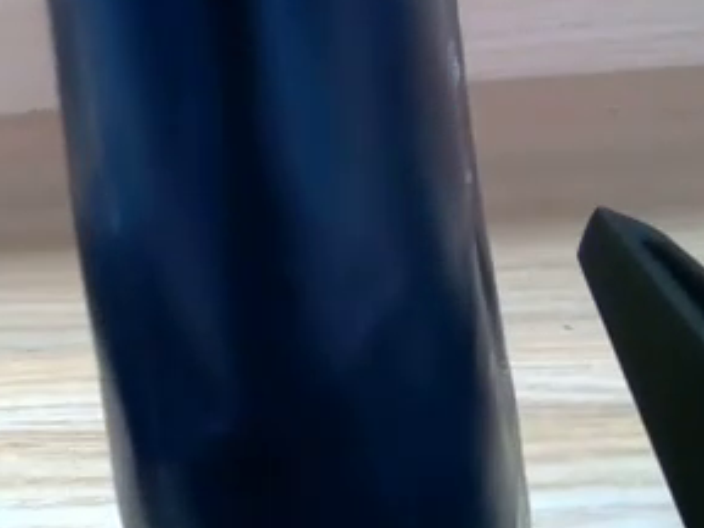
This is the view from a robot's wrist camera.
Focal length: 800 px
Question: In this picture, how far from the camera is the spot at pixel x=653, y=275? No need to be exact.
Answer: 112 mm

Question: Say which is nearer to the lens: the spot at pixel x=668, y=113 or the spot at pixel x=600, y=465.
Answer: the spot at pixel x=600, y=465

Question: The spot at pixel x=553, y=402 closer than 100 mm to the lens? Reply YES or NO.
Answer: NO

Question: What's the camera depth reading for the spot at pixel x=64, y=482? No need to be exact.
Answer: 205 mm

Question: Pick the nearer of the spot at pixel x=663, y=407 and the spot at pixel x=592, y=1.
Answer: the spot at pixel x=663, y=407

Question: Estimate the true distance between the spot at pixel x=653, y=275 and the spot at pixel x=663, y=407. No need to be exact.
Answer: 17 mm

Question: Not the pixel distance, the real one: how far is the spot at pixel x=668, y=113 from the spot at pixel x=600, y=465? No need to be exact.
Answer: 221 mm

